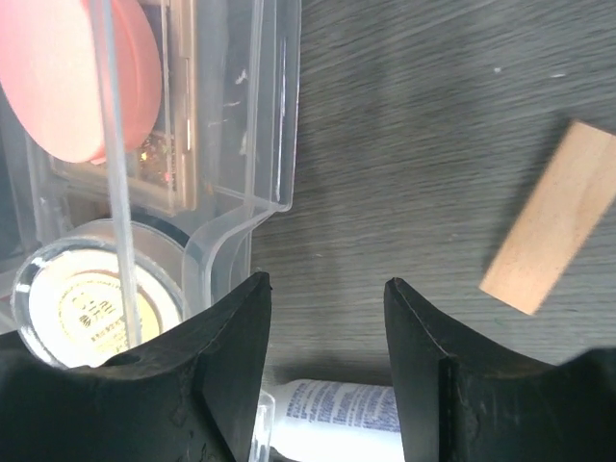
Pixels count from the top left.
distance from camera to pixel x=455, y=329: 3.6 in
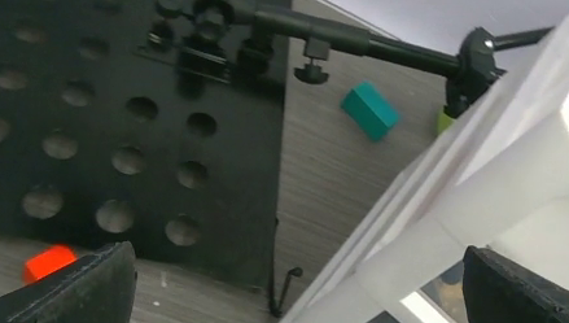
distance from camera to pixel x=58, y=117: 14.9 in
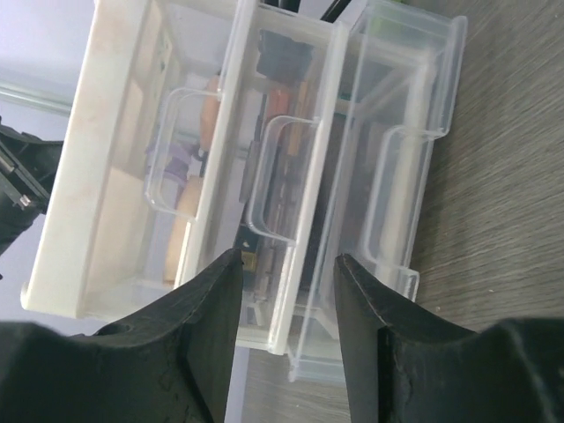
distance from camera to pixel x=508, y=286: 7.8 in
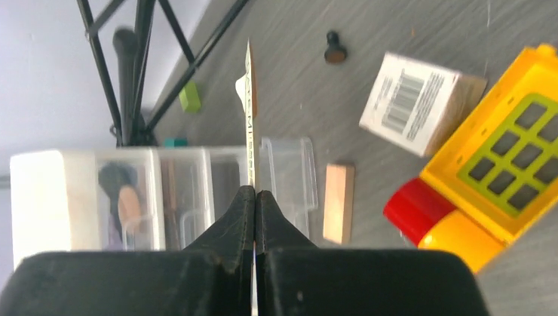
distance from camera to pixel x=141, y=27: 13.4 in
